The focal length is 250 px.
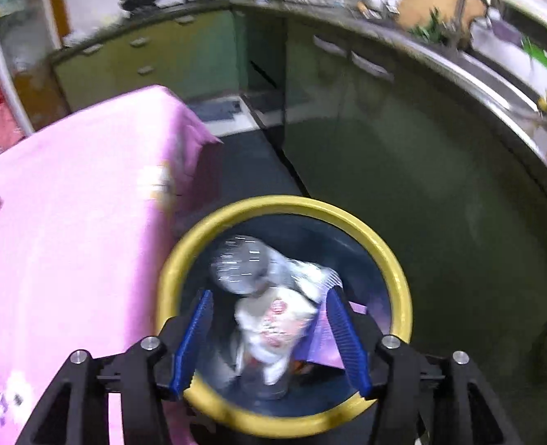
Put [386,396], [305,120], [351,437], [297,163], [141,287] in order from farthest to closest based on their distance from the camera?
[297,163] > [305,120] > [351,437] > [141,287] > [386,396]

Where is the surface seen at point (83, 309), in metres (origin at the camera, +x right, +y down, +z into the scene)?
(-0.146, 0.066, 0.145)

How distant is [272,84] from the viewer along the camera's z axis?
1064 mm

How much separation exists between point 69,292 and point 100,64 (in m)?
1.77

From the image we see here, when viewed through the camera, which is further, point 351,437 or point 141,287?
point 351,437

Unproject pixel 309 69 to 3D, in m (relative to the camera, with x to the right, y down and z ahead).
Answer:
(0.118, -0.493, 0.705)

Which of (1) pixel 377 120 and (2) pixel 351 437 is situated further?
(2) pixel 351 437

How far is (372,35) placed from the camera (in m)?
0.40

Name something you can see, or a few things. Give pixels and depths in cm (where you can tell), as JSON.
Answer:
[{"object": "clear bottle", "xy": [240, 265]}, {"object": "white wrapper", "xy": [277, 323], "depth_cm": 25.0}, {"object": "yellow-rimmed dark bin", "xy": [400, 290], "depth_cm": 20.9}]

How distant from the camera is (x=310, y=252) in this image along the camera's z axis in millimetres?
289

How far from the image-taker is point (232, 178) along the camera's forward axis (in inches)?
49.18

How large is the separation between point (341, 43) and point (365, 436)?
1139mm

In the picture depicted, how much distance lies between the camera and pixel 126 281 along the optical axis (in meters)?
0.16

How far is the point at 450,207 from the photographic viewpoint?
376 millimetres

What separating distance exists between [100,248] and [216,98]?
72.49 inches

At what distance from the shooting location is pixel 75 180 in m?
0.23

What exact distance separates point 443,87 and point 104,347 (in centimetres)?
52.8

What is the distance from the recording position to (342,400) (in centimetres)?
16.6
